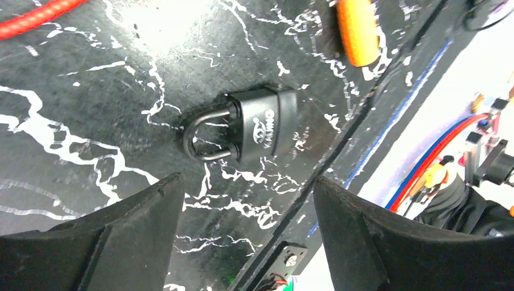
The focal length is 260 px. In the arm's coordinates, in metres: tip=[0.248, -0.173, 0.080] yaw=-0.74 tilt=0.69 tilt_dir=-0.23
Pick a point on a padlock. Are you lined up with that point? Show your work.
Padlock: pixel (259, 110)
Spot straight below the gripper: (197, 133)
Error right in the image ≈ 0.038 m
Error up in the image ≈ 0.018 m
Image right, in the arm's axes = (cos(yaw), sin(yaw)) = (cos(-0.74), sin(-0.74)) = (0.738, -0.674)
Image up, in the arm's axes = (-sin(yaw), cos(yaw)) = (0.674, 0.738)
Move = error right * image right + error up * image up = 0.038 * (0.738, -0.674) + 0.018 * (0.674, 0.738) = (0.040, -0.012) m
Target = tip + move = (0.248, -0.173) + (0.040, -0.012) = (0.288, -0.185) m
Distance to move = sqrt(0.040^2 + (-0.012)^2) = 0.042 m
Lined up (within 0.02 m)? 0.042 >= 0.02, so no
